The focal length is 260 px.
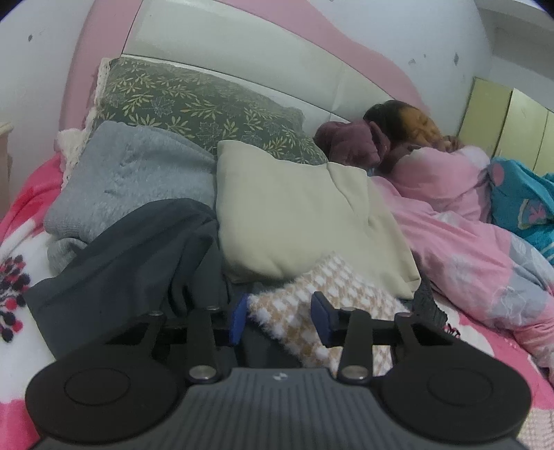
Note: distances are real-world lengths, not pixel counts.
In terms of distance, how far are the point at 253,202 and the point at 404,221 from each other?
0.270m

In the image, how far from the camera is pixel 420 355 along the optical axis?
61 mm

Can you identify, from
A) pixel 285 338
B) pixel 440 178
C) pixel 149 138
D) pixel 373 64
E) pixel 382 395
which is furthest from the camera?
pixel 373 64

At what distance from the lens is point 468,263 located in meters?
0.344

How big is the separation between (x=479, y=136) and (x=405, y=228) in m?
1.656

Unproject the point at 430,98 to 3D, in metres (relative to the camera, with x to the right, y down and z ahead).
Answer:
(0.844, -0.769, 1.096)

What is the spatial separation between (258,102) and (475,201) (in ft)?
1.954

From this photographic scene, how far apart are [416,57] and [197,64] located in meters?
1.061

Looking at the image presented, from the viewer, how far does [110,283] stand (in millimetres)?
152

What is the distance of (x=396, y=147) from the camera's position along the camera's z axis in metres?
0.669

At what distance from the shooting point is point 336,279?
21.0 centimetres

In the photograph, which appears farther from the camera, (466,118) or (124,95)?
(466,118)

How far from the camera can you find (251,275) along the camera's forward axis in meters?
0.213

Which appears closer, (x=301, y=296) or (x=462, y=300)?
(x=301, y=296)

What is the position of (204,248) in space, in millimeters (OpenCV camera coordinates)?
(-61, 10, 204)

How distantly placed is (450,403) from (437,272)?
0.380m

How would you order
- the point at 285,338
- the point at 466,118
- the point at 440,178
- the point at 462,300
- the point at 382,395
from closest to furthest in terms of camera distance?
the point at 382,395 → the point at 285,338 → the point at 462,300 → the point at 440,178 → the point at 466,118

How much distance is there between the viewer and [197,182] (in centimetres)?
29.9

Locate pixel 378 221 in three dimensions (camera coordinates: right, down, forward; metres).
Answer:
(0.148, -0.023, 0.364)

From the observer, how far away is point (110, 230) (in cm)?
17.6

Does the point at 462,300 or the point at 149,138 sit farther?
the point at 462,300

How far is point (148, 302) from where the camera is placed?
6.12 inches

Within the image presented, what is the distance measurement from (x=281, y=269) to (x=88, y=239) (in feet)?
0.553
